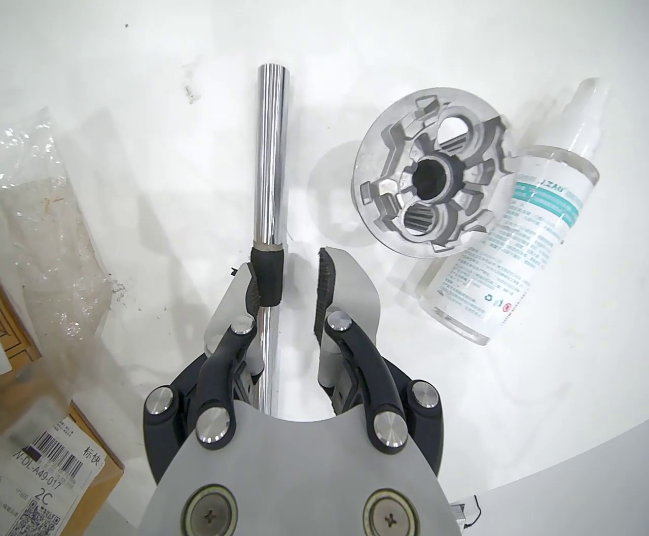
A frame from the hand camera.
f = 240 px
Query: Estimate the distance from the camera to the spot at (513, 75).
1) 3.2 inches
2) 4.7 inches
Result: 2
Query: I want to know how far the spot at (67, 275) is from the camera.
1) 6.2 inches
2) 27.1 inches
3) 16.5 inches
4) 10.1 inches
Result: 1
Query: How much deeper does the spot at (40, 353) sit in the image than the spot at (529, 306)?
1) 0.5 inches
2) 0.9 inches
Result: 2
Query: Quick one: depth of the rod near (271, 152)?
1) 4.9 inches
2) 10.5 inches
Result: 1
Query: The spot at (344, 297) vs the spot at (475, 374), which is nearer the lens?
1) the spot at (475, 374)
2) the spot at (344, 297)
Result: 2
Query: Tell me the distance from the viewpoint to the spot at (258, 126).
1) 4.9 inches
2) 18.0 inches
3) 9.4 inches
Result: 1
